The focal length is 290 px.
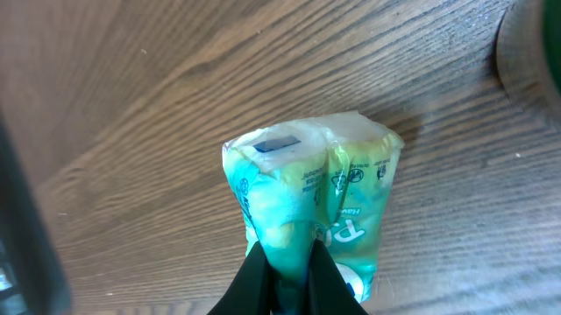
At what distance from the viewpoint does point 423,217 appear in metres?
0.132

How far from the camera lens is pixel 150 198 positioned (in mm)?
233

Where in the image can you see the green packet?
[311,197]

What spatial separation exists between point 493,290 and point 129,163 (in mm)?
254

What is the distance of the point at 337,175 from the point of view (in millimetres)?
90

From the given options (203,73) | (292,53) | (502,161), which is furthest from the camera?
(203,73)

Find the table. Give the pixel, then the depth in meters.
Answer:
[132, 80], 0.214 meters

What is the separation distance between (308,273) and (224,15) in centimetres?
14.8

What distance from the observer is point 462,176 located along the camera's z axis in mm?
121

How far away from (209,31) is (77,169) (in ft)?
0.706

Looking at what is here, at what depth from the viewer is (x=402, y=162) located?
132 mm

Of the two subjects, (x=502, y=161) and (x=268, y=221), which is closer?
(x=268, y=221)

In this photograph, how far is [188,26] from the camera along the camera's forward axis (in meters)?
0.177

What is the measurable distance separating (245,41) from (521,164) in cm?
14.1

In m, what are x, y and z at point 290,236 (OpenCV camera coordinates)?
(0.002, 0.020, 0.073)

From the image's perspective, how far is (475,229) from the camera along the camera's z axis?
122 mm

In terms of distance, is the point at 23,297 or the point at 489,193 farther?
the point at 23,297

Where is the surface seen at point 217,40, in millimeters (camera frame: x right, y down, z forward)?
(-38, -70, 168)

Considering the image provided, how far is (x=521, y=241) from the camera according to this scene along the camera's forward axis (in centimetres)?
11.5
